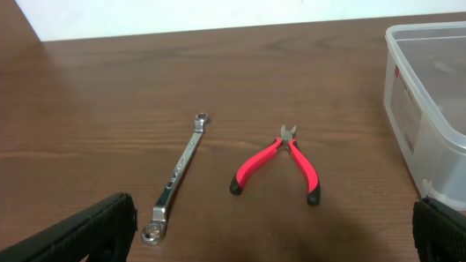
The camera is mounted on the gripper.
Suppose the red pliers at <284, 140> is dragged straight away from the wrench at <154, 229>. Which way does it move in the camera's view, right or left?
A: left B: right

B

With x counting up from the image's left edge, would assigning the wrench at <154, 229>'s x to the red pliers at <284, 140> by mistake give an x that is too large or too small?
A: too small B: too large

A

